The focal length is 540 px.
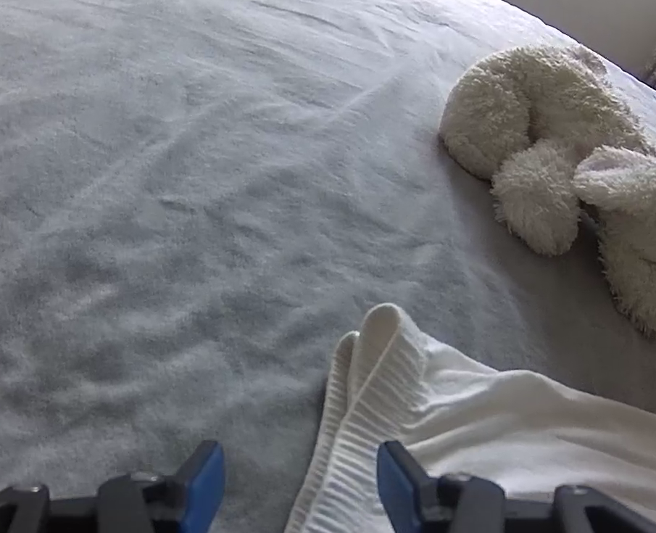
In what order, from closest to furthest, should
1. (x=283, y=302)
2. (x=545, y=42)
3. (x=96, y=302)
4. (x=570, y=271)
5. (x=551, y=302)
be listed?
(x=96, y=302) → (x=283, y=302) → (x=551, y=302) → (x=570, y=271) → (x=545, y=42)

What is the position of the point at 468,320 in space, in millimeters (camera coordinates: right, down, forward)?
(75, 28, 282)

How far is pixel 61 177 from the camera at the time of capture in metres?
0.267

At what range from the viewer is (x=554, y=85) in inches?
16.05

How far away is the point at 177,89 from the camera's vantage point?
1.206 feet

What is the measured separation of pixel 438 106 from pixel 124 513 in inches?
18.54

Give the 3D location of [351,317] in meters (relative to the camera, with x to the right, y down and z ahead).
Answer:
(0.011, 0.024, 0.258)

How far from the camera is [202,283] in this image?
0.243 metres

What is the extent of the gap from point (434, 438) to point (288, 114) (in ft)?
0.858

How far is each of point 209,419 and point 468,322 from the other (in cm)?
15.1

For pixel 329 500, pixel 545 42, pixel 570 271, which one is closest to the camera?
pixel 329 500

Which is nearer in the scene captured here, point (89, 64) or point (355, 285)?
point (355, 285)

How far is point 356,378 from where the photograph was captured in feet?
0.665

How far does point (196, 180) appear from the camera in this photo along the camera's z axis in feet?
0.967

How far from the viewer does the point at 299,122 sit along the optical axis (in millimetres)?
374

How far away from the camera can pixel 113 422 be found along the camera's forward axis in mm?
181

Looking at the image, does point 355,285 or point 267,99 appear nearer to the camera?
point 355,285

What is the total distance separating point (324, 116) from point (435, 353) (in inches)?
8.74

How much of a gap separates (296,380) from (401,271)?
0.331 feet

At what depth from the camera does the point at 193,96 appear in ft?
1.204

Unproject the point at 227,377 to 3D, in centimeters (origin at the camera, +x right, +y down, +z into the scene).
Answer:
(-4.0, 4.4, 21.1)

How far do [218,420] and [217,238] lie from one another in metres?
0.102

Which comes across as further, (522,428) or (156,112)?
(156,112)
